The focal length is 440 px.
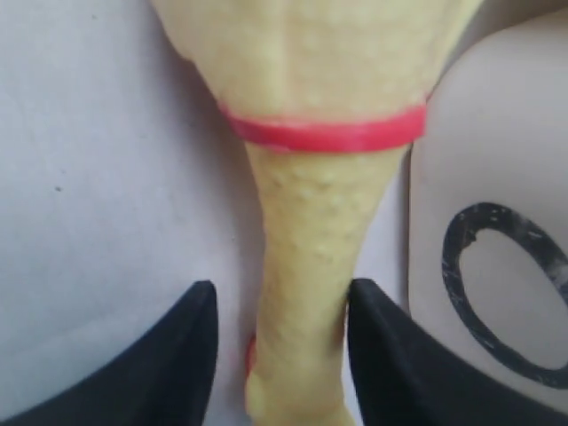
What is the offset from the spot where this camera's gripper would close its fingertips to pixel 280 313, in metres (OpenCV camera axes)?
(0.000, -0.002, -0.009)

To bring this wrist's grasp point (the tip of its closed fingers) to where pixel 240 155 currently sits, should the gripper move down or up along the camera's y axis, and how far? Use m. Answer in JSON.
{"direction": "up", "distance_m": 0.044}

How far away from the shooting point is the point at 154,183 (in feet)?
0.398

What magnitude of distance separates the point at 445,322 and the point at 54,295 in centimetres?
15.2

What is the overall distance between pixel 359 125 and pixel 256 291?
9.6 cm

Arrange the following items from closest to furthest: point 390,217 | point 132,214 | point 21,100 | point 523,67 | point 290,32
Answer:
point 290,32, point 21,100, point 132,214, point 523,67, point 390,217

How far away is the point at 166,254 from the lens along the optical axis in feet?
0.431

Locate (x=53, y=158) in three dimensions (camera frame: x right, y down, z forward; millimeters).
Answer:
(-54, -9, 105)

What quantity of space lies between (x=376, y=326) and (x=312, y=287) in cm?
1.9

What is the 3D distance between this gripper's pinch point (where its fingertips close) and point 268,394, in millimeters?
26

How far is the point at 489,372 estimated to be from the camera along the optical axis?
0.173m

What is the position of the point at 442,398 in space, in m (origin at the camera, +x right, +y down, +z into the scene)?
(0.023, 0.030, 0.065)

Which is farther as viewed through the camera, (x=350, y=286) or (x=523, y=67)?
(x=523, y=67)

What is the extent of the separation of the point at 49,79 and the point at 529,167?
134 mm

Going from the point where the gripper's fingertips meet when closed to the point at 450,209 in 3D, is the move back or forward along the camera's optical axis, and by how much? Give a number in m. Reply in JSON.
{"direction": "forward", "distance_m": 0.045}

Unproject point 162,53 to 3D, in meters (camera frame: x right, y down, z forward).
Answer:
(-0.030, -0.035, 0.110)

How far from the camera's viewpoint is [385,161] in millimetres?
88

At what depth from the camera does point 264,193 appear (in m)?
0.096

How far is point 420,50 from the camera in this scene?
75 millimetres

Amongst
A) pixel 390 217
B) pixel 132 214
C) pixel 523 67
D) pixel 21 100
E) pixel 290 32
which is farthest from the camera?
pixel 390 217

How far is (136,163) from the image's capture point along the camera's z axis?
0.382ft

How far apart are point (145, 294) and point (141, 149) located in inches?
1.78

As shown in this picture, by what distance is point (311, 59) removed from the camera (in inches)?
2.81

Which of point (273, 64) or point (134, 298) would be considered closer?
point (273, 64)

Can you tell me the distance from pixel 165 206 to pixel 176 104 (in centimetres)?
2.9

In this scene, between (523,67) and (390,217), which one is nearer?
(523,67)

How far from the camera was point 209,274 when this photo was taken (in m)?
0.144
